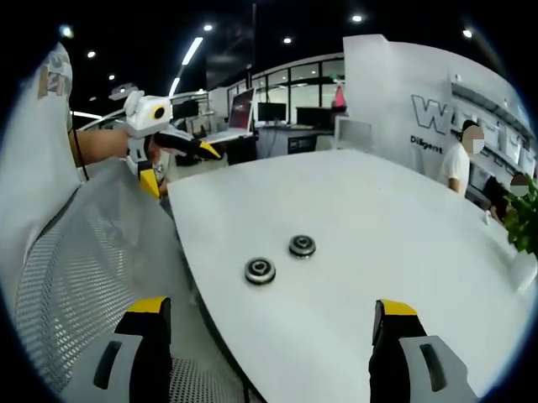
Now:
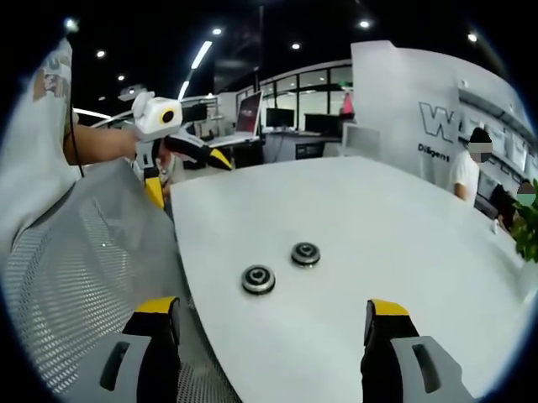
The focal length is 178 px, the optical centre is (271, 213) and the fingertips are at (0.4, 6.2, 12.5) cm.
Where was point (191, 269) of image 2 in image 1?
[195, 265]
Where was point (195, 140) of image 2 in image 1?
[184, 135]
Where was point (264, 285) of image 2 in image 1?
[266, 275]
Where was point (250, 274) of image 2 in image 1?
[252, 265]
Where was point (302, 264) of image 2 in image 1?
[299, 255]
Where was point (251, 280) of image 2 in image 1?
[254, 272]
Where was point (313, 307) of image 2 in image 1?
[312, 296]
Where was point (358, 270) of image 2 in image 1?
[353, 262]
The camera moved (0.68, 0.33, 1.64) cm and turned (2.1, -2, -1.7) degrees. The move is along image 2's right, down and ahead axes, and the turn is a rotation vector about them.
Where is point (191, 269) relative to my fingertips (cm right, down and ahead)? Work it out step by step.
Same point in image 1: (195, 265)
Lens distortion: too large to triangulate
Estimated depth ≈ 23.8 cm
Right of the camera ≈ -12.0 cm
Down from the camera ≈ 8.5 cm
From the fingertips = (right, down, depth) − fingertips = (-12.0, 8.5, 23.8) − (0.4, 6.2, 12.5) = (-12.4, 2.3, 11.3) cm
Between the fingers? no
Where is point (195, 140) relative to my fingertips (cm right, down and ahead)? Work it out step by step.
Same point in image 1: (184, 135)
Lens distortion: too large to triangulate
Estimated depth ≈ 26.7 cm
Right of the camera ≈ -13.0 cm
Down from the camera ≈ -12.5 cm
From the fingertips = (right, down, depth) − fingertips = (-13.0, -12.5, 26.7) − (0.4, 6.2, 12.5) = (-13.4, -18.7, 14.2) cm
Between the fingers? no
